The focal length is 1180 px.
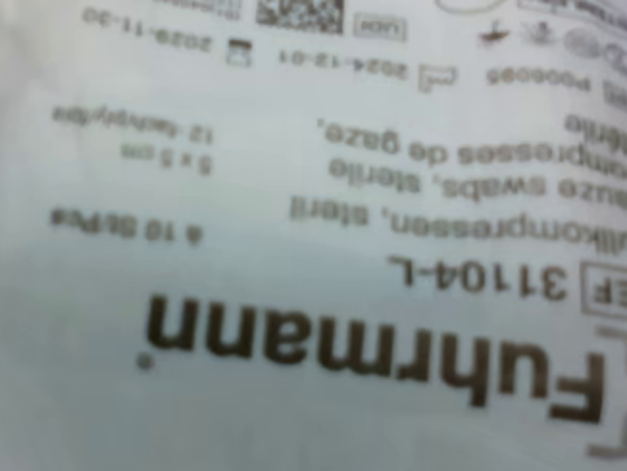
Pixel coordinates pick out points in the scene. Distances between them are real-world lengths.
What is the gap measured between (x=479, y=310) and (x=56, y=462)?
0.115 feet

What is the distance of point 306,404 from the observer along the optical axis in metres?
0.092

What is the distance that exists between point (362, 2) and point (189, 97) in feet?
0.068

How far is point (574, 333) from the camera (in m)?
0.095

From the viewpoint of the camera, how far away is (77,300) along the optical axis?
9.1cm

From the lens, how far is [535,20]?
11.1 cm

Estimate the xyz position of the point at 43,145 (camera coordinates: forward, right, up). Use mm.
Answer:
(96, -22, 7)

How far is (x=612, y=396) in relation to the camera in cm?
9.4

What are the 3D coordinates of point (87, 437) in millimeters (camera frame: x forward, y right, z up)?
(90, -17, -16)

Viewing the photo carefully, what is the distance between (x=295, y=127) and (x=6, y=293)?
29 mm

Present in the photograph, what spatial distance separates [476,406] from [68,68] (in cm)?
4.4

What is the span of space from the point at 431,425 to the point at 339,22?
0.039m

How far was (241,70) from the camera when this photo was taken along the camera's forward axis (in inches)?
4.15

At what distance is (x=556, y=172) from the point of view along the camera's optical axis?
0.334 feet

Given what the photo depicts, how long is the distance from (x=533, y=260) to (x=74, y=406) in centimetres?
3.8

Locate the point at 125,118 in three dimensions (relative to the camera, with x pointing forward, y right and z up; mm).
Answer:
(99, -16, 10)

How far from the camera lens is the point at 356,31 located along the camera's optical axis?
11.0 centimetres

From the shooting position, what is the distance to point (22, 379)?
0.090m
